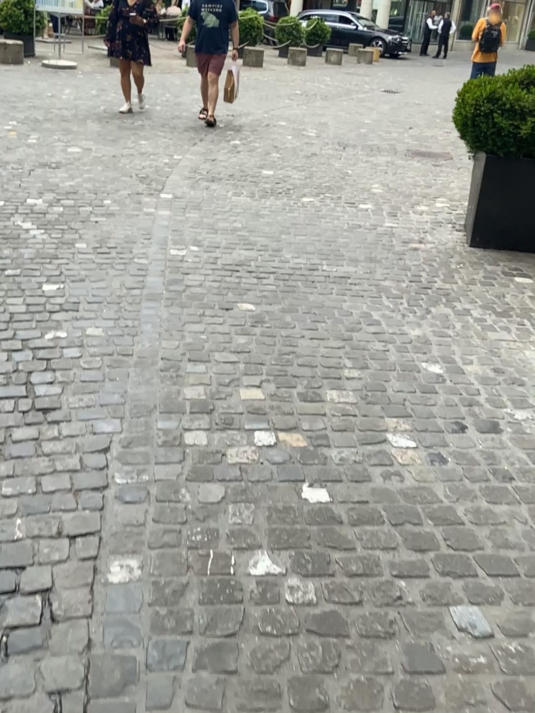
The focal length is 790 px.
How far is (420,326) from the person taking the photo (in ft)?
12.1

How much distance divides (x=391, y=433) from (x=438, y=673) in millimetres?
1080

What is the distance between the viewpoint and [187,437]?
2.58 meters

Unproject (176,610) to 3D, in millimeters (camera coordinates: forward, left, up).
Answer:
(1826, 208, -581)

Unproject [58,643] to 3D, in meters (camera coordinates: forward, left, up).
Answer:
(1.70, 0.45, -0.61)

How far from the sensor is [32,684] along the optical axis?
63.0 inches

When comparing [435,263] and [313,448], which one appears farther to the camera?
[435,263]

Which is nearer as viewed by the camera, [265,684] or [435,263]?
[265,684]

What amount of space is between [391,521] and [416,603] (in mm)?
331

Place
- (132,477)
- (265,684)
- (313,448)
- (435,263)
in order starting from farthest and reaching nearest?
(435,263) → (313,448) → (132,477) → (265,684)

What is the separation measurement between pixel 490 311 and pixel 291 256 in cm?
121

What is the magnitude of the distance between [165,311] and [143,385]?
0.76 m

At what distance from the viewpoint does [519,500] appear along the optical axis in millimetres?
2366

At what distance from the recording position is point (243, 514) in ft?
7.19

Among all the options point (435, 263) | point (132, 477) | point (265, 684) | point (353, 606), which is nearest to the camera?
point (265, 684)

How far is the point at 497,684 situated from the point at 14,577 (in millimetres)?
1116

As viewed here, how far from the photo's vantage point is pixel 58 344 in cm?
316

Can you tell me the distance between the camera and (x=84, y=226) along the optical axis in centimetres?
473

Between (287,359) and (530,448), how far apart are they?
40.2 inches

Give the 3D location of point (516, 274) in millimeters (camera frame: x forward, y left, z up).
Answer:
(4562, -1448, 476)

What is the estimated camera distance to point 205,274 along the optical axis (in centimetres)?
413

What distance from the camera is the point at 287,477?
2.39 m
